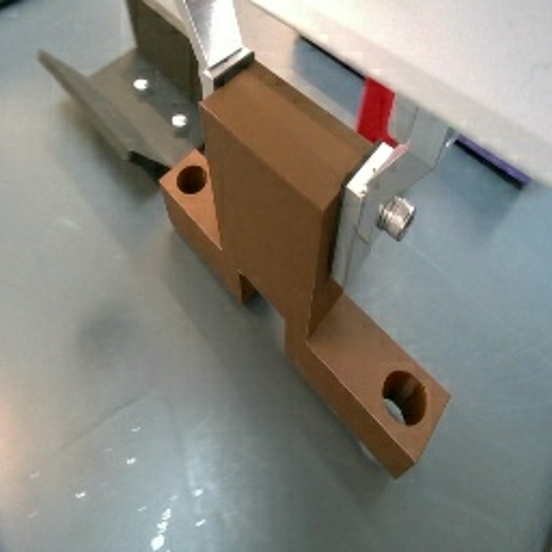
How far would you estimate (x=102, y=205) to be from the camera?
243 millimetres

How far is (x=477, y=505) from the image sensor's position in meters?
0.169

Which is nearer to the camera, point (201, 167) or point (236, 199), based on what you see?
point (236, 199)

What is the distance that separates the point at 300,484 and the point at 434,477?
7.0 centimetres

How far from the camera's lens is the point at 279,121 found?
0.407ft

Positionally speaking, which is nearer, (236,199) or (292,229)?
(292,229)

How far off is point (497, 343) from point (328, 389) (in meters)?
0.116

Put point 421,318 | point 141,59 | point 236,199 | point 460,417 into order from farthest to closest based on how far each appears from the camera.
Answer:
point 141,59 > point 421,318 > point 460,417 > point 236,199

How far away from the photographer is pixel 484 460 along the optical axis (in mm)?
178

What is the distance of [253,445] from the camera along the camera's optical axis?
0.179 metres

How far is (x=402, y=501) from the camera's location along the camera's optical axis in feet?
0.556

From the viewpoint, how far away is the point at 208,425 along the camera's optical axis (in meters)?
0.183

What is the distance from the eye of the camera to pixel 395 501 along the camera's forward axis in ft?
0.556

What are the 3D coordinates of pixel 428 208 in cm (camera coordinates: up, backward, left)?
(3.7, -24.7, -11.7)

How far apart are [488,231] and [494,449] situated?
116 millimetres

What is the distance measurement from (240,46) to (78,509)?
181 millimetres

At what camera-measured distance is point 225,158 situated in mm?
134

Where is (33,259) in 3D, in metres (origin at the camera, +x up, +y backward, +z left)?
(0.008, -0.223, 0.158)

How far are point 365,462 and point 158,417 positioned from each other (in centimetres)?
11.3

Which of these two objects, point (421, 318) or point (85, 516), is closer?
point (85, 516)

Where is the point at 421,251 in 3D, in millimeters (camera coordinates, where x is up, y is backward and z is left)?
(13, -232, -105)

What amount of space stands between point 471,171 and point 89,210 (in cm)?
29.0

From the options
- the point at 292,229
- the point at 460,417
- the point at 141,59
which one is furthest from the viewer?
the point at 141,59
